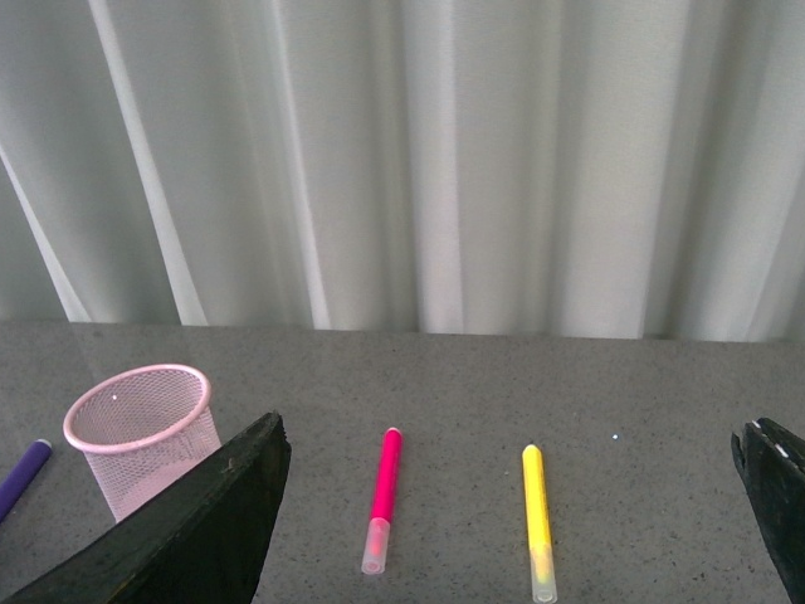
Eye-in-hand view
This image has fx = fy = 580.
To centre the yellow marker at [542, 571] in view, should the wrist camera pan right or left?
Right
Which object has less sideways clearance from the picture's right border, the pink pen at [379, 527] or the yellow marker at [542, 571]?
The yellow marker
